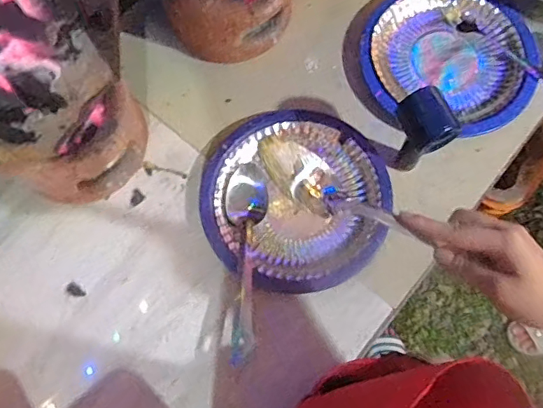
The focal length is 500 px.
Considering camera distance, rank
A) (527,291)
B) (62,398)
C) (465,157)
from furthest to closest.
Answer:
1. (465,157)
2. (62,398)
3. (527,291)

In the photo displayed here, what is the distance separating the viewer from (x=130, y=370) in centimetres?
63.1

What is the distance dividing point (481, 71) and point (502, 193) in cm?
24.3

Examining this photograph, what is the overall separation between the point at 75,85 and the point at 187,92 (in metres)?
0.244

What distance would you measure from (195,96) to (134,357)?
1.221 feet

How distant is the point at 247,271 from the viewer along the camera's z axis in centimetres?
65.0

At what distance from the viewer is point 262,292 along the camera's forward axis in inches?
25.46

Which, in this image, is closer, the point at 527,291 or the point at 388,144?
the point at 527,291

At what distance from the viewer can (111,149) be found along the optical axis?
2.015 ft

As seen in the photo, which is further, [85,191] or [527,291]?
[85,191]

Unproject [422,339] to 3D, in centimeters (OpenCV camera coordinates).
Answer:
(41.0, 36.7, 134.0)

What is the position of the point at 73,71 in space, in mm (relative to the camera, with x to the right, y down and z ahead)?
(-202, -134, 519)

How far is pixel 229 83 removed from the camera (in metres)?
0.752

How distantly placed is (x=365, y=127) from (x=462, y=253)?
0.359m

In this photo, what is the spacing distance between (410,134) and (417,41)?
231 mm

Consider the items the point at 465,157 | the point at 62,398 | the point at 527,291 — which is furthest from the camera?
the point at 465,157

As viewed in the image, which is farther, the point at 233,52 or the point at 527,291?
the point at 233,52

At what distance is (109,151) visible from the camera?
0.613 meters

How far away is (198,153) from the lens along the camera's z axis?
71.6 centimetres

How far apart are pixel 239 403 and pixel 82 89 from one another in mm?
405

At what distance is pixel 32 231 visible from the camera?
2.259 feet

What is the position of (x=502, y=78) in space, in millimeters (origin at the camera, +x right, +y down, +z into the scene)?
(331, -180, 707)

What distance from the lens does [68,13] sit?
1.723ft
